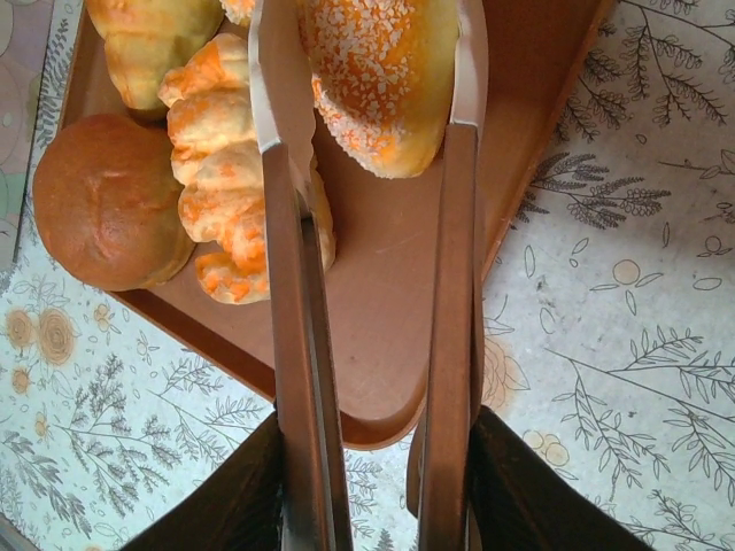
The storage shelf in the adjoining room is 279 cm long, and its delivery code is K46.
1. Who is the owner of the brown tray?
The photo does not show who owns the brown tray.
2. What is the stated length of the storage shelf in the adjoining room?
It is 279 cm.
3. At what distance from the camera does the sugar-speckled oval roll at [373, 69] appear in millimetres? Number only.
139
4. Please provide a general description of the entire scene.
Several bread-like items, including a smooth round brown bun and a ridged roll with orange markings, lie on a brown tray. The tray rests on a pale surface decorated with leaves and flowers. The two brown and white jaws of a gripper extend over the tray around an item with white specks.
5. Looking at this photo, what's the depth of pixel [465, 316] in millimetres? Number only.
81
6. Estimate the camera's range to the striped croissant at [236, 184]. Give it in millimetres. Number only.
177
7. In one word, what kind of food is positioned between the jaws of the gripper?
Bread
